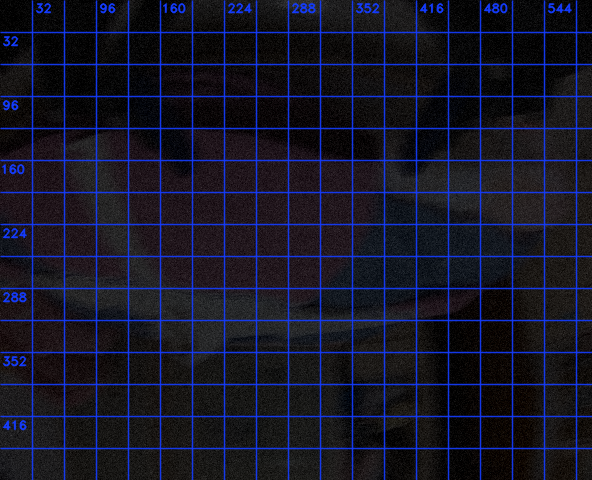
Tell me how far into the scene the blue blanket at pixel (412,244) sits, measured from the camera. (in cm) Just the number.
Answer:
26.1
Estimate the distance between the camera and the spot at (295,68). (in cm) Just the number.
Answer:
23.1
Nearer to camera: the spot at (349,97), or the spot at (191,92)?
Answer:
spot at (191,92)
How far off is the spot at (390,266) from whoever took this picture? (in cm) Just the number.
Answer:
31.0
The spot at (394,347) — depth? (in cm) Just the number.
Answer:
131.2
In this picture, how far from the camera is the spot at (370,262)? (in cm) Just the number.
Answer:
30.0
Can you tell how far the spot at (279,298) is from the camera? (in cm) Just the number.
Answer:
37.3
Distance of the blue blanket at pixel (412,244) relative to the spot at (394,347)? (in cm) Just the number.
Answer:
131.3
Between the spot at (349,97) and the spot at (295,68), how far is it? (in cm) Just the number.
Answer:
7.7
